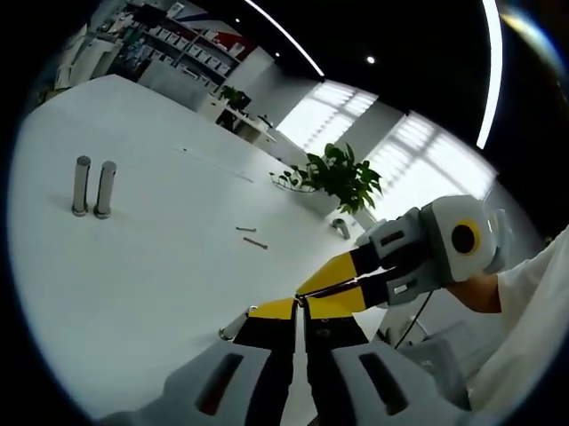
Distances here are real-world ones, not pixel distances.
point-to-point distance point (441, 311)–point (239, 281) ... 2563 mm
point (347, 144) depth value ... 863 mm
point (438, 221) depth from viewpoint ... 123 mm
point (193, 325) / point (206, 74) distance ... 5280 mm
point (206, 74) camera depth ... 3262 mm
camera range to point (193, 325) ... 142 mm
